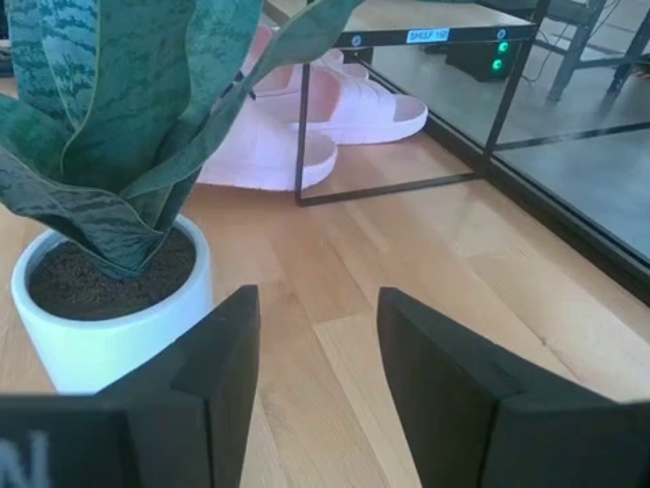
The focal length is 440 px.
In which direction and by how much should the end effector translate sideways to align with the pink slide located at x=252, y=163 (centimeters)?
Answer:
Left by 3.4 cm.
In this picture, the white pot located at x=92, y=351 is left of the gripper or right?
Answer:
Left.
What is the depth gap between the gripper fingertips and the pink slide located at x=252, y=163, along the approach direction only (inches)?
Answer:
About 12.1 in.
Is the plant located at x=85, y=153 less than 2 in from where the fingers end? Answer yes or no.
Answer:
No.
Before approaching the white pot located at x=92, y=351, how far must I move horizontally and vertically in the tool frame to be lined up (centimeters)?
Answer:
Left by 9.5 cm; down by 6.1 cm.
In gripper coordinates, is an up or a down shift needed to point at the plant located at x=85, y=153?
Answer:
Up.
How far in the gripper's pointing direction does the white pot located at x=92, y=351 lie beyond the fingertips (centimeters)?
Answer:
About 7.4 cm.
